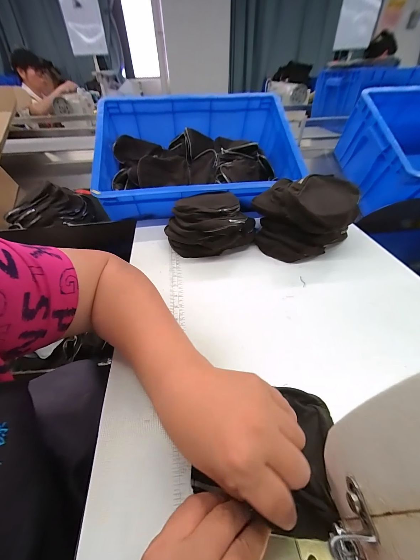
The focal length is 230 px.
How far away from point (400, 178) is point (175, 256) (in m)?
0.672

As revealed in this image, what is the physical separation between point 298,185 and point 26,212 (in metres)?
0.637

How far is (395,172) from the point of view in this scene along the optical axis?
0.643 metres

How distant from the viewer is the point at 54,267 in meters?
0.244

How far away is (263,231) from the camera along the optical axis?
500 mm

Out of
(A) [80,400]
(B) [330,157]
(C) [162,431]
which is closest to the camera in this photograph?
(C) [162,431]

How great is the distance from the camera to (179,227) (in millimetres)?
445

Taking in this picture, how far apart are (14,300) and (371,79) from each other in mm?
1257

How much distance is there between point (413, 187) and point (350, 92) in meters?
0.574

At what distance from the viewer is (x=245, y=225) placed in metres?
0.504

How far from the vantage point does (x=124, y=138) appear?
685mm

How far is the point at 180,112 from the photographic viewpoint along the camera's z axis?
714 millimetres

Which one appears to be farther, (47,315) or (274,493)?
(47,315)

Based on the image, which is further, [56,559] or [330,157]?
[330,157]

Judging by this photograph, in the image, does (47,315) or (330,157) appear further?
(330,157)

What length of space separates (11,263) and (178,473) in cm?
25.1

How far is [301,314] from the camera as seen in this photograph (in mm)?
379

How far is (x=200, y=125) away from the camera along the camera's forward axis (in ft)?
2.551

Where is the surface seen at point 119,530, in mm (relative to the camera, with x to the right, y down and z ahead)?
(-77, 214, 194)

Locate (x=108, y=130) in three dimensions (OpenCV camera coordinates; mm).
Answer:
(-286, -421, 638)

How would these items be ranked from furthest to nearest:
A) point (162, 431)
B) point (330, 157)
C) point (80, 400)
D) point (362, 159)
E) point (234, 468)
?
point (330, 157) > point (362, 159) > point (80, 400) > point (162, 431) > point (234, 468)

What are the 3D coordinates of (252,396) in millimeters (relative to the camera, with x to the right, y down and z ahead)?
(34, 92, 180)

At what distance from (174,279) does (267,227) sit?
0.235m
